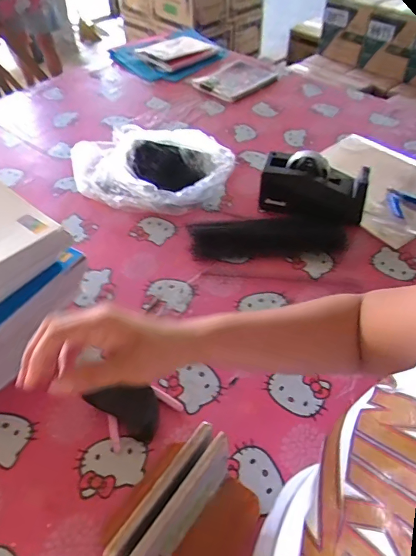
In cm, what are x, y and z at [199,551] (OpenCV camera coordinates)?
(-0.9, 30.2, 46.7)

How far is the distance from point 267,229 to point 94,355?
0.53 meters

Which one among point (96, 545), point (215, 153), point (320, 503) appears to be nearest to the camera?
point (320, 503)

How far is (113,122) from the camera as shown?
3.591 feet

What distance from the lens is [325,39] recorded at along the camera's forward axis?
8.109 ft

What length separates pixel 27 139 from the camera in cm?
105.5

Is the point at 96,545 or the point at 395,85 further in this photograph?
the point at 395,85

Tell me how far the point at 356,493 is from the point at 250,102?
1.06 m

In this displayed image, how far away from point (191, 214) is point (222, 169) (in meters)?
0.11

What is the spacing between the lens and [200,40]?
135.8 centimetres

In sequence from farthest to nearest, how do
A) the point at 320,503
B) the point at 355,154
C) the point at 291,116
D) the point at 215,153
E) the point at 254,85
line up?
the point at 254,85 → the point at 291,116 → the point at 355,154 → the point at 215,153 → the point at 320,503

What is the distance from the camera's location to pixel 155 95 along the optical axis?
119.6 cm

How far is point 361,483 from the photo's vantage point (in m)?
0.28

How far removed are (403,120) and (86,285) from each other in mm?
893

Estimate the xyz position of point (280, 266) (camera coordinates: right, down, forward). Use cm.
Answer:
(12.8, -2.0, 74.7)

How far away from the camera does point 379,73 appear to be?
2.11 metres

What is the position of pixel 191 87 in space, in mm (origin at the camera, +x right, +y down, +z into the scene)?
(-47, -557, 1236)

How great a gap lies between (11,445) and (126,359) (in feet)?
1.10

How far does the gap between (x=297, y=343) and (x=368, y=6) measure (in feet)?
7.54

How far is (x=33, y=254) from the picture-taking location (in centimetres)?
50.7

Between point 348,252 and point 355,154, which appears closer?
point 348,252

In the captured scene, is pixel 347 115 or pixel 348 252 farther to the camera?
pixel 347 115

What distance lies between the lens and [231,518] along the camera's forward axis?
488 millimetres
